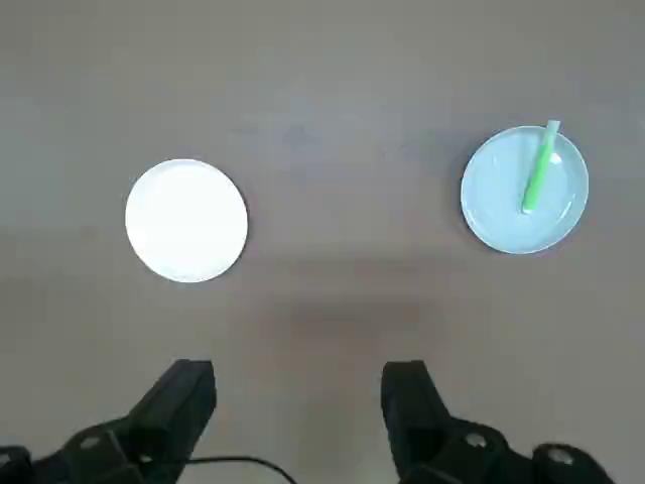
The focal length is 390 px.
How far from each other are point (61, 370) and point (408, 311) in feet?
1.874

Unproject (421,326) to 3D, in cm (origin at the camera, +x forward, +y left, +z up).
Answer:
(61.1, -15.1, -12.6)

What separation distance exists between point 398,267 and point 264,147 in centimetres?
27.1

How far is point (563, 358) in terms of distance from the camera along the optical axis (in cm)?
61.5

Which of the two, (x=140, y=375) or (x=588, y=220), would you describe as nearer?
(x=588, y=220)

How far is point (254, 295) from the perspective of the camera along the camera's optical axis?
61.0 centimetres

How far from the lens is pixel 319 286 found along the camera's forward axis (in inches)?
23.83

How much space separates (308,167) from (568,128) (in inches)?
15.19

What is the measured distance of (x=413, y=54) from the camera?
1.822 feet

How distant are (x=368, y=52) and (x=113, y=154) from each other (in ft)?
1.334

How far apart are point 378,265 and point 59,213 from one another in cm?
49.8

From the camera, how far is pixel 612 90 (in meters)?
0.557

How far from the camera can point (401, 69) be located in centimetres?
55.9

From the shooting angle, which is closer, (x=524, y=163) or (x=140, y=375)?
(x=524, y=163)

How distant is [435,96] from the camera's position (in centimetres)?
56.3

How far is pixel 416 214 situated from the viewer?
588 mm

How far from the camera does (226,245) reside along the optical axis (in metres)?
0.587

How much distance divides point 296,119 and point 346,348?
0.359 meters

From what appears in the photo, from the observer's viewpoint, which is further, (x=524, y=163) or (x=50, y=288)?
(x=50, y=288)

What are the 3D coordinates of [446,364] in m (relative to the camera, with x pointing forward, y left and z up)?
(0.619, -0.193, -0.189)

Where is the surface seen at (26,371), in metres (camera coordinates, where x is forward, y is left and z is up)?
(0.634, 0.491, -0.206)
